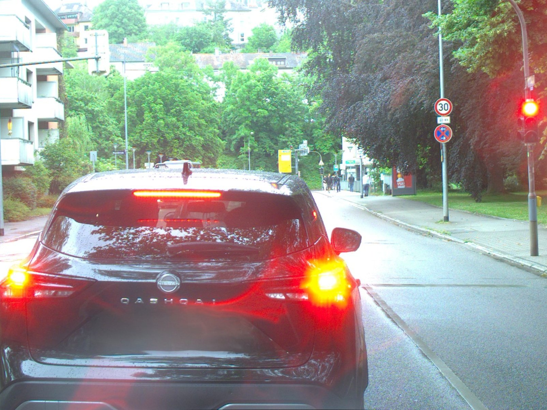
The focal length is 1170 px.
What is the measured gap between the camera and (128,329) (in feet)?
16.9

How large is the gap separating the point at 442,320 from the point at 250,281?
8529mm

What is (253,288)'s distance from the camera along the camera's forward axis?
5196 millimetres

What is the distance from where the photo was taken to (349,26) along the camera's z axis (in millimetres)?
62662

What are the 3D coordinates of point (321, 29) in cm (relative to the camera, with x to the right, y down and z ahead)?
(264, -963, 6462)

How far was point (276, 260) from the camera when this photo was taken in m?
5.14

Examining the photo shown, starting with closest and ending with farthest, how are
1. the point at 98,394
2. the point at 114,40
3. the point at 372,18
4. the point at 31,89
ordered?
the point at 98,394, the point at 114,40, the point at 31,89, the point at 372,18

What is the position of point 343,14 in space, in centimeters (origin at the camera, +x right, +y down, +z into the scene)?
(371, -1008, 6234)

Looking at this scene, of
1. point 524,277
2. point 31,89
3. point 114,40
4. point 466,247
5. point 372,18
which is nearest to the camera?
point 524,277

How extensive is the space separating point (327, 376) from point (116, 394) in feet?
3.03

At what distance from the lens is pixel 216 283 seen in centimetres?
517

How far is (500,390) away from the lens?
29.0 ft

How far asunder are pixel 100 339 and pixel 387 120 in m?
50.3

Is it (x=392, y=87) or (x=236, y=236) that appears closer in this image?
(x=236, y=236)

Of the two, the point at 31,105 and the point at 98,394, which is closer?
the point at 98,394

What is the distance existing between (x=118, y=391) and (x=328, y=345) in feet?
3.07

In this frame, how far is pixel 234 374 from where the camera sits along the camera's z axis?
517 centimetres

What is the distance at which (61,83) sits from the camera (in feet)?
222

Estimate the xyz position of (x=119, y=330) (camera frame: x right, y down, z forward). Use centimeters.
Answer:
(-67, 54, 512)

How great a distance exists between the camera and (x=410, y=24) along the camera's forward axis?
5763 cm

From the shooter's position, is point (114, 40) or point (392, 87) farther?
point (392, 87)

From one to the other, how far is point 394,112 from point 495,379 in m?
45.4

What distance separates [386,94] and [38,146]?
1674 cm
